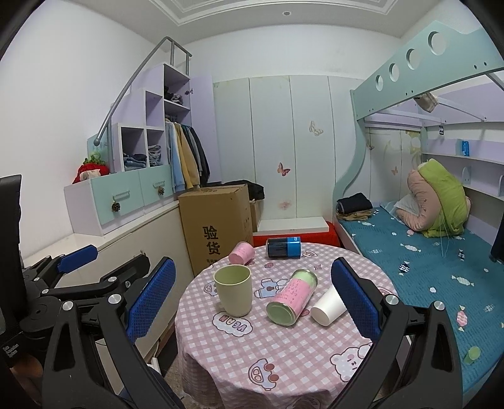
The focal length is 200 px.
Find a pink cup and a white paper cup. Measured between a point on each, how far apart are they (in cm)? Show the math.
Pink cup: pixel (244, 252), depth ≈ 59.0 cm
White paper cup: pixel (329, 307), depth ≈ 31.0 cm
Offset across the image ≈ 17.7 cm
Depth offset = 59.0 - 31.0 = 28.0 cm
Distance = √(offset across the image² + depth offset²) = √(17.7² + 28.0²) = 33.1 cm
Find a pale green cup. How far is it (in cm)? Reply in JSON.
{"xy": [228, 274], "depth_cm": 41.3}
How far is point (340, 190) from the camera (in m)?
1.769
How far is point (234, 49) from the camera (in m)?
1.580
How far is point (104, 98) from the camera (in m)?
1.023
